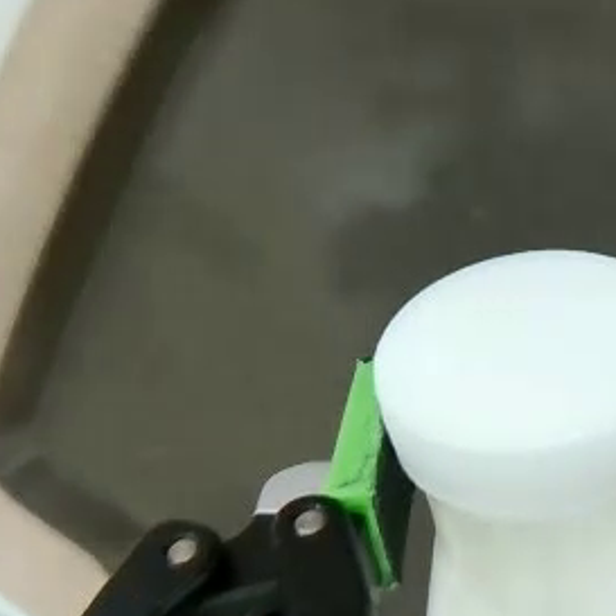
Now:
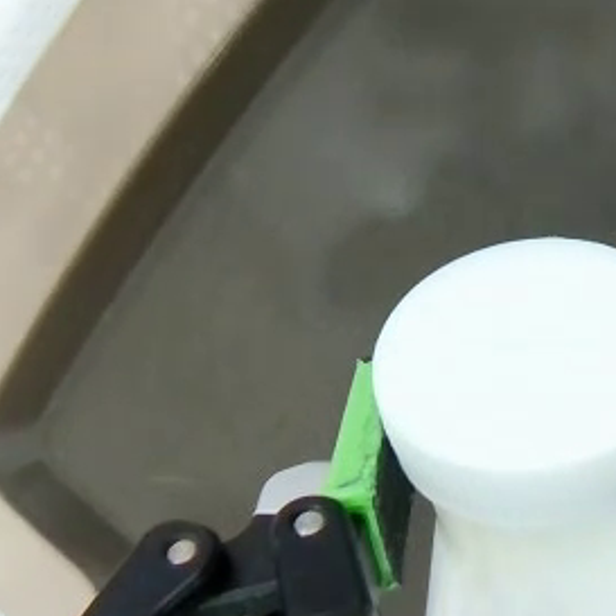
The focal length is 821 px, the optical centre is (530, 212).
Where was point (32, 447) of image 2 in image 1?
[31, 445]
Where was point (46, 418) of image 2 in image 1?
[40, 417]
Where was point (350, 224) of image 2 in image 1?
[270, 187]
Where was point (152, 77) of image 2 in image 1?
[82, 93]
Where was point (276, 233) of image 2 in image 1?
[208, 207]
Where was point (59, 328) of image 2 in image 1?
[36, 329]
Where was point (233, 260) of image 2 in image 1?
[176, 239]
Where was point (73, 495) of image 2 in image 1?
[75, 484]
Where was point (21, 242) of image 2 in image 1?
out of view
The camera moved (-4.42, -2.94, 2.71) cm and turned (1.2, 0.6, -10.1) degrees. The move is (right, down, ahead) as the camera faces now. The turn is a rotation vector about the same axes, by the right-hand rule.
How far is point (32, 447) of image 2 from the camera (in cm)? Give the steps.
In image 1: (31, 445)
Lens distortion: too large to triangulate
Depth by eye ≈ 32.9 cm
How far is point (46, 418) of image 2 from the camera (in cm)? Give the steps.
In image 1: (40, 417)
Lens distortion: too large to triangulate
Depth by eye ≈ 33.1 cm
